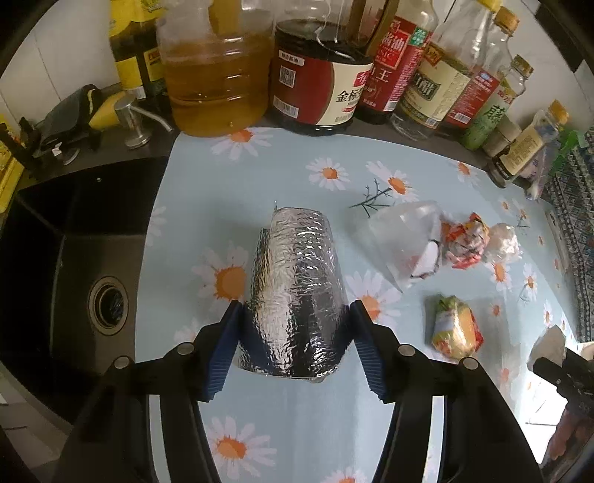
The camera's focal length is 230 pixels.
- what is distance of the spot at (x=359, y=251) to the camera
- 188 mm
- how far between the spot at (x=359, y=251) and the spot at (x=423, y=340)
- 99 mm
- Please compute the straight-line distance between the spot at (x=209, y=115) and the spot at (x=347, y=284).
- 207 mm
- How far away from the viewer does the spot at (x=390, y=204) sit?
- 210 mm
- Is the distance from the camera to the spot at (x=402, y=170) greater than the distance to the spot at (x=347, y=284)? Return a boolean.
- true
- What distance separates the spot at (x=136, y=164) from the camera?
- 200 mm
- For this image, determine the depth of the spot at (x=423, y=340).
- 167 mm
